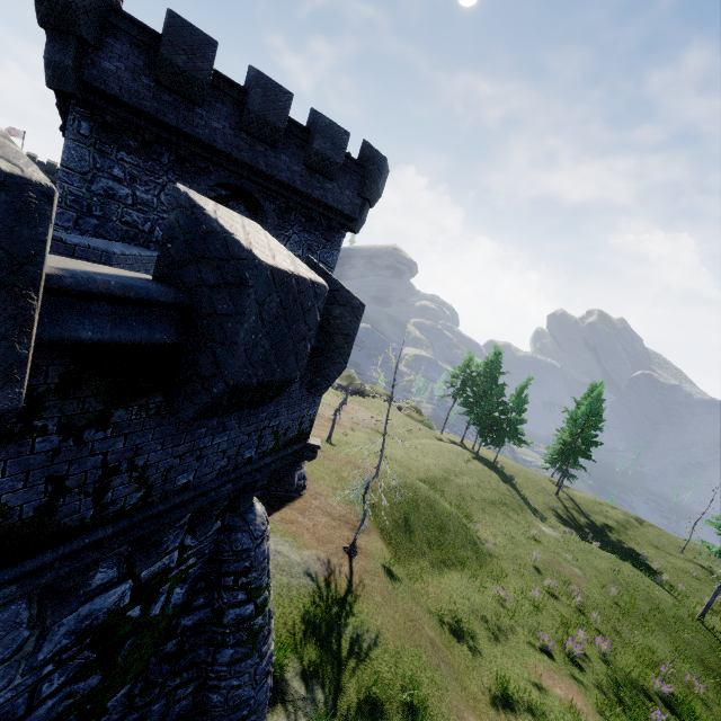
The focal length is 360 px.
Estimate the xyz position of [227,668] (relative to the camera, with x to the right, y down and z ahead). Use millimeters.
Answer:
(-2556, 5899, 6902)

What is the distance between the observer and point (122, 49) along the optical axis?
33.1ft

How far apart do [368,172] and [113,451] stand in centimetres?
1500

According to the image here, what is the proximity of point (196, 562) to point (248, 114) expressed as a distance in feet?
42.5

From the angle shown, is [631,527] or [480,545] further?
[631,527]

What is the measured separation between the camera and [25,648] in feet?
13.0

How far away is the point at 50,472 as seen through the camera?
3.04 meters

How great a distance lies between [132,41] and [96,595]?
13.6m

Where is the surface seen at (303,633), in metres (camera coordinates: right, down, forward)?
(-1.63, 7.82, 10.32)

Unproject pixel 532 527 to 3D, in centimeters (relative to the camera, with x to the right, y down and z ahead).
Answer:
(1293, 1259, 2714)

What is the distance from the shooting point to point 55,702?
461cm

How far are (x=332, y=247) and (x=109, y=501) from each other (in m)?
14.1

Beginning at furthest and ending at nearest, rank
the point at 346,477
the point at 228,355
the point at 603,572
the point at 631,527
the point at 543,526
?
the point at 631,527 → the point at 543,526 → the point at 603,572 → the point at 346,477 → the point at 228,355

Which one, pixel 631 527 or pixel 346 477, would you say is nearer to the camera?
pixel 346 477

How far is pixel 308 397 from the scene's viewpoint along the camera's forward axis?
267 inches

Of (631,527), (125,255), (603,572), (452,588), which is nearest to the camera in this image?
(125,255)

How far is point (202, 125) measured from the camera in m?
11.6

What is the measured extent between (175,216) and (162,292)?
3.06 feet

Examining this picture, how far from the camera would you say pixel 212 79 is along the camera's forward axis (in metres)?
11.4

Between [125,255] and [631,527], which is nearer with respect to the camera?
[125,255]

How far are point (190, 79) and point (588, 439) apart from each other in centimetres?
4532

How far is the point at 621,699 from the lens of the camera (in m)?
14.0

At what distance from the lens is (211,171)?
496 inches
